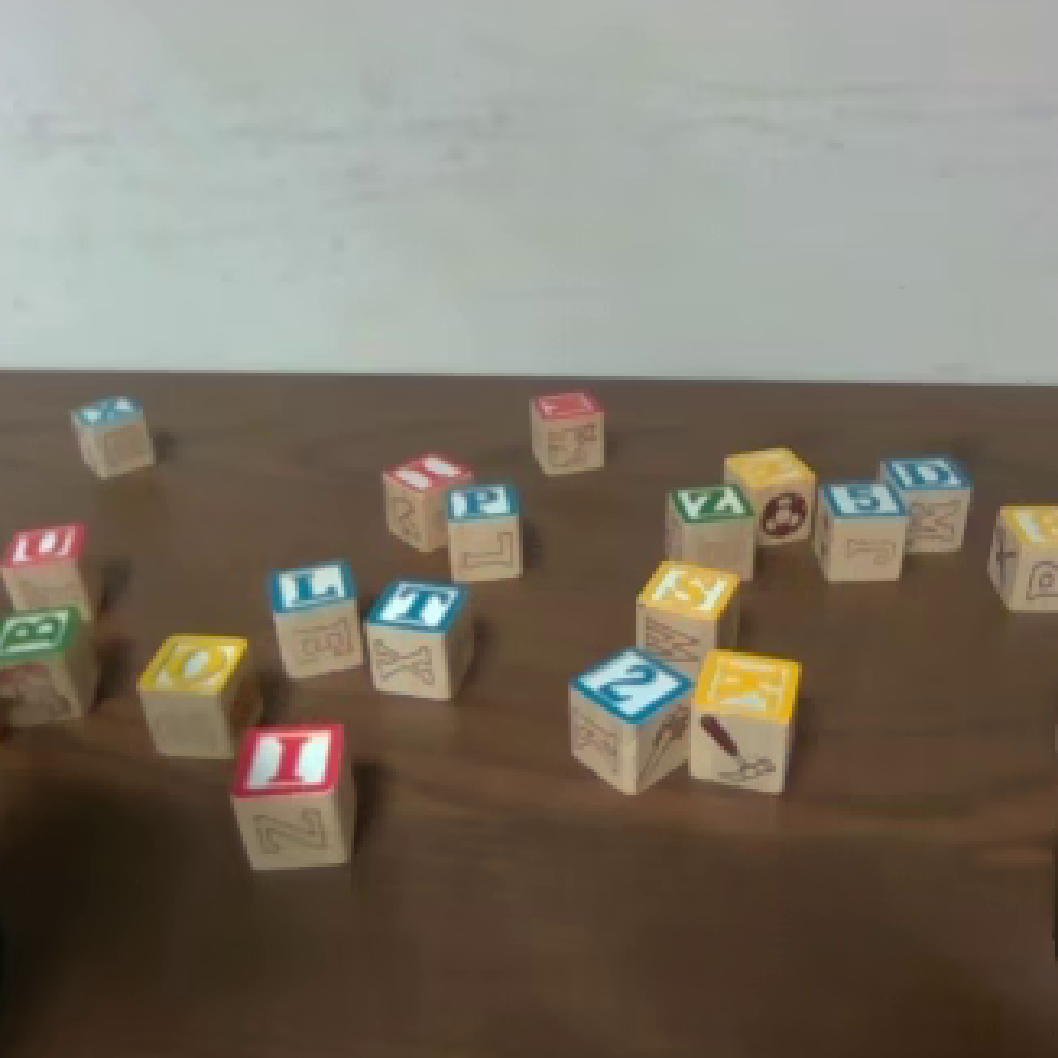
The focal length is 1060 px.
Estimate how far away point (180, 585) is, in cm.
45.0
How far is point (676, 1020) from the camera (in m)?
0.266
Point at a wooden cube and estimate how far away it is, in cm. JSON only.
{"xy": [290, 793], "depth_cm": 29.9}
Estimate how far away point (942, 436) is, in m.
0.531
